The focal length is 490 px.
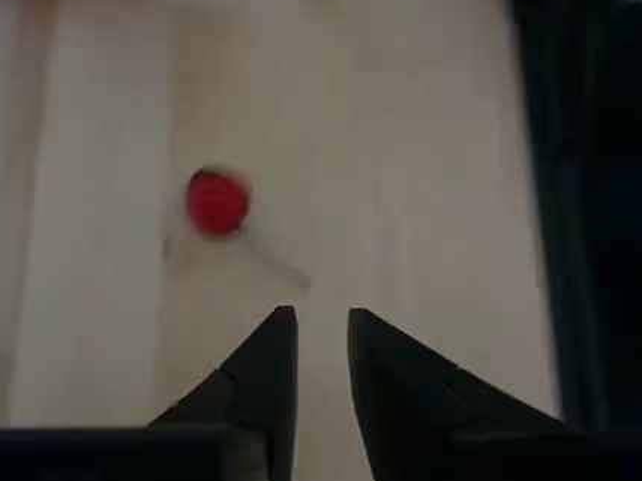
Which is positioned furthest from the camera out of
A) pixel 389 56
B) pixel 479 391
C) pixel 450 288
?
pixel 389 56

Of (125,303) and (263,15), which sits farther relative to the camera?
(263,15)

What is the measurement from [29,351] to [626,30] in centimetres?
29.7

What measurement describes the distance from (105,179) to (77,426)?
0.286ft

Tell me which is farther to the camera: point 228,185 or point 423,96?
point 423,96

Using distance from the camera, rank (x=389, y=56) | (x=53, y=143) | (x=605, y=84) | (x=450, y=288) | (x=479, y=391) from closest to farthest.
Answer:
1. (x=479, y=391)
2. (x=53, y=143)
3. (x=450, y=288)
4. (x=389, y=56)
5. (x=605, y=84)

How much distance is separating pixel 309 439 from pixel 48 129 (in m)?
0.148

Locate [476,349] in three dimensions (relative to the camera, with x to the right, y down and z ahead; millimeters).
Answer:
(60, 43, 193)

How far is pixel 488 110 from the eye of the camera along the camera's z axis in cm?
22.4

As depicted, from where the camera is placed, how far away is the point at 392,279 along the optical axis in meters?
0.192

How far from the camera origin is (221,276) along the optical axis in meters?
0.176

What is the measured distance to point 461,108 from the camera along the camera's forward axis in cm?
22.0

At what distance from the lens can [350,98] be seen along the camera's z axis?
20.8 centimetres

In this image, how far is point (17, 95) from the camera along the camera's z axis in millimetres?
173

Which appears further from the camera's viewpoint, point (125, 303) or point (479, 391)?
point (125, 303)

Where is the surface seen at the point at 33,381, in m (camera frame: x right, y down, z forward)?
(-0.095, 0.047, 0.152)

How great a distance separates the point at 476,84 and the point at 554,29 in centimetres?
5.2

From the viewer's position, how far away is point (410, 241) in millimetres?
198

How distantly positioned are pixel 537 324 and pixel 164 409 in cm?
14.9

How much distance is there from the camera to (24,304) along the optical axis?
15.7 cm

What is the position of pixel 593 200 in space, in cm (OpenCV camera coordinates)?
(12.0, -1.8, 22.5)

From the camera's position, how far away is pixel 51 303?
0.521 ft

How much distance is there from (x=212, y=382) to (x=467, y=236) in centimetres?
15.7
